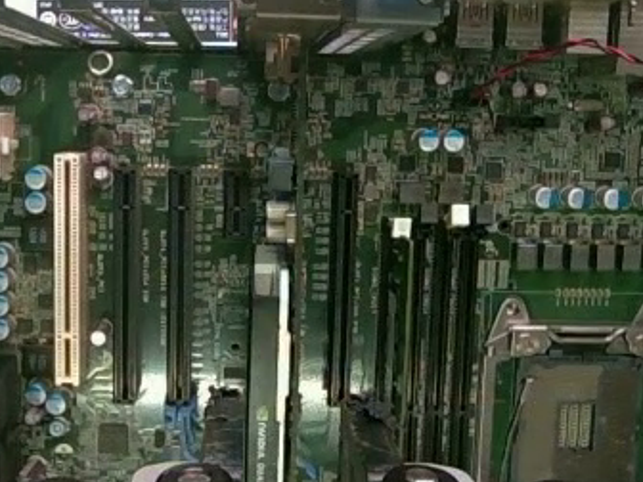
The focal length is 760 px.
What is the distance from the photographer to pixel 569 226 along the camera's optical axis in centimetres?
29.9

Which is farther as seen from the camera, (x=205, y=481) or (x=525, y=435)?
(x=525, y=435)

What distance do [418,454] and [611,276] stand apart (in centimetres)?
10.3

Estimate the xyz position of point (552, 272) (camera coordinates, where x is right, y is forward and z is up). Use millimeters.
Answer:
(89, 302, -12)

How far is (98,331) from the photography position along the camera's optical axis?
0.917 feet

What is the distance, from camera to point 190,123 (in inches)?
10.97

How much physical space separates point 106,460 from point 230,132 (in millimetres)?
137

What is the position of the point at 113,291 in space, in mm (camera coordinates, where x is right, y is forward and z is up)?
(-79, 284, -19)

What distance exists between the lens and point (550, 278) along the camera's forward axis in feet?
0.994

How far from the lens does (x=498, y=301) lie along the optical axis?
30.3 cm

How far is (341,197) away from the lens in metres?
0.280

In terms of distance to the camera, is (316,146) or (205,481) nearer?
(205,481)

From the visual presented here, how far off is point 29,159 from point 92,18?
108 mm

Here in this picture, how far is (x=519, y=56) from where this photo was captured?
0.940ft

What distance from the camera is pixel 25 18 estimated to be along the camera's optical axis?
18.6cm

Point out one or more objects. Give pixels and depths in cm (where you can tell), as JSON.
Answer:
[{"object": "gpu", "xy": [266, 385]}, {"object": "motherboard", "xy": [548, 146], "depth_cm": 29.4}]

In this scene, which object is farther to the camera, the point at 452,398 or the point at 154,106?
the point at 452,398

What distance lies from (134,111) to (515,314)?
0.546 ft
